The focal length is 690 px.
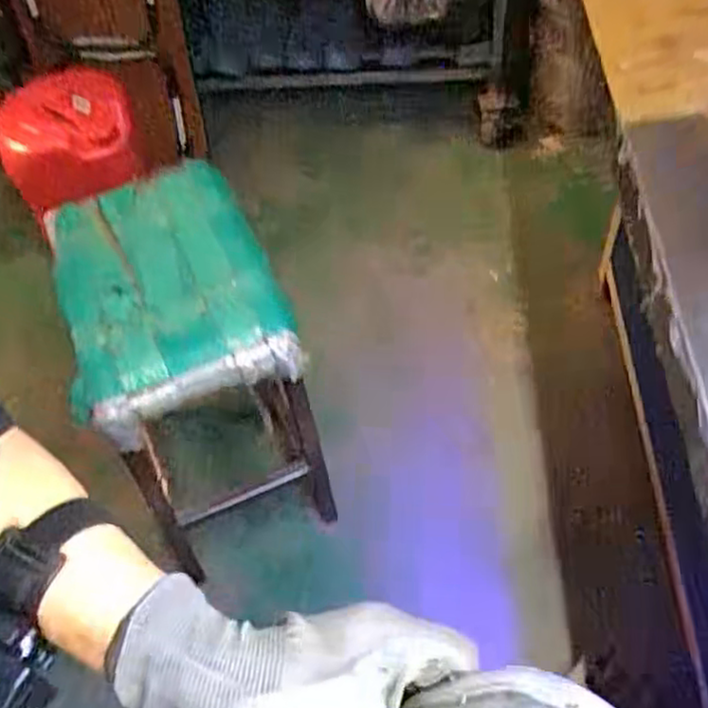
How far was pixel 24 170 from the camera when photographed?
4.649ft

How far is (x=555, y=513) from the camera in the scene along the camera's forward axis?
1.405m

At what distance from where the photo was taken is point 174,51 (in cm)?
150.3

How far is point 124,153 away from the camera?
4.616ft

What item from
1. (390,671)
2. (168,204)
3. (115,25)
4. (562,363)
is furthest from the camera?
(115,25)

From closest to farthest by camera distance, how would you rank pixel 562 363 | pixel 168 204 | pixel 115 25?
pixel 168 204 < pixel 562 363 < pixel 115 25

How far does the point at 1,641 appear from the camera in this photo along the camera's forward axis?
0.323 metres

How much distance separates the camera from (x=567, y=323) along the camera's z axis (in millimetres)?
1316

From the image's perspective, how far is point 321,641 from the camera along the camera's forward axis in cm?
29.8

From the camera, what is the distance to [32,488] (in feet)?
1.134

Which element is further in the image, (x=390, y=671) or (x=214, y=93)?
(x=214, y=93)

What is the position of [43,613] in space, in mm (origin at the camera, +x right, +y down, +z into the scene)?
(-146, 122, 325)

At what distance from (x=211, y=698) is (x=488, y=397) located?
1.204 metres

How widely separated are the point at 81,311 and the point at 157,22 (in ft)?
2.760

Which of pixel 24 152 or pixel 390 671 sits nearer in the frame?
pixel 390 671

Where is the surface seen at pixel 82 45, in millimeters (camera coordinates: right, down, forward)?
(-586, -668, 1533)

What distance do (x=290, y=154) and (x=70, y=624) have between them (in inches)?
51.15

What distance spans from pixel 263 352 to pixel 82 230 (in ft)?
1.116

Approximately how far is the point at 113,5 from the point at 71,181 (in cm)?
38.0

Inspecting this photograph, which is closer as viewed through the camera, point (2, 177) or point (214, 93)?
point (2, 177)

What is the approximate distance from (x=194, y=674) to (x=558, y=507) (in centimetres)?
122.6

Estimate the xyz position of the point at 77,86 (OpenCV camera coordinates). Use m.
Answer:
(-0.561, -0.542, 1.435)

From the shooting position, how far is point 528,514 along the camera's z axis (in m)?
1.429
